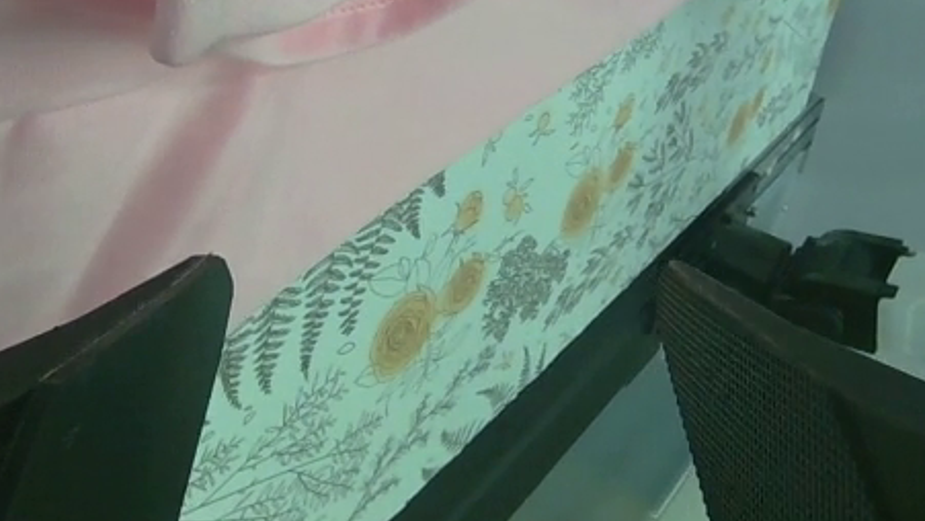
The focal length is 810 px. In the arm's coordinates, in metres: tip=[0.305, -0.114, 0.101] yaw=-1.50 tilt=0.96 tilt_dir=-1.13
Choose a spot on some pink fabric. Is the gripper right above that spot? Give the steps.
Pink fabric: pixel (64, 117)
Going straight down, the gripper lands at: (148, 131)
Offset right in the image ≈ -0.019 m
Offset up in the image ≈ 0.012 m
Image right, in the arm's axes = (cos(yaw), sin(yaw)) = (cos(-1.50), sin(-1.50)) = (0.071, -0.997)
Image up, in the arm's axes = (-sin(yaw), cos(yaw)) = (0.997, 0.071)
Move = offset right · image right + offset up · image up = -0.019 · (0.071, -0.997) + 0.012 · (0.997, 0.071) = (0.011, 0.020) m
Target = tip + move = (0.305, -0.114) + (0.011, 0.020) = (0.316, -0.094) m
Length of the move = √(0.011² + 0.020²) = 0.023 m
Lined up (within 0.02 m)? 0.023 ≥ 0.02, so no
